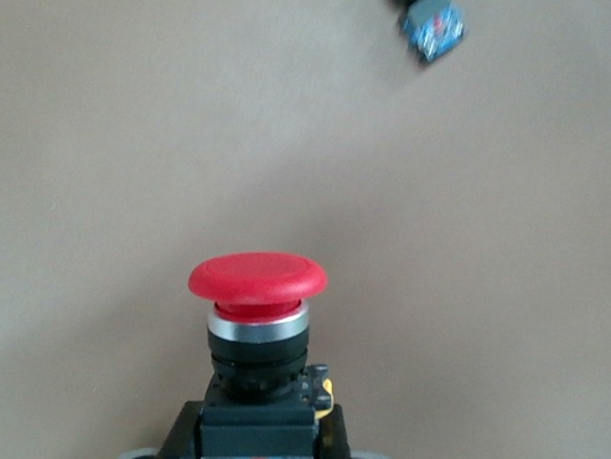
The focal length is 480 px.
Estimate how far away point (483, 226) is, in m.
0.408
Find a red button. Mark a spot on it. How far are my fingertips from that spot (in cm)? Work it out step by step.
Where the fingertips would meet: pixel (265, 433), depth ~ 16.4 cm
Red button: pixel (253, 287), depth ~ 12.8 cm
Forward = object depth - fingertip depth = 12.8 - 16.4 = -3.6 cm
Right of the fingertips ~ -0.1 cm
Down from the fingertips ~ -5.2 cm
Total distance = sqrt(forward**2 + right**2 + down**2) = sqrt((-3.6)**2 + (-0.1)**2 + (-5.2)**2) = 6.3 cm
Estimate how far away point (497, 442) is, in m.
0.455
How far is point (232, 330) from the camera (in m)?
0.129
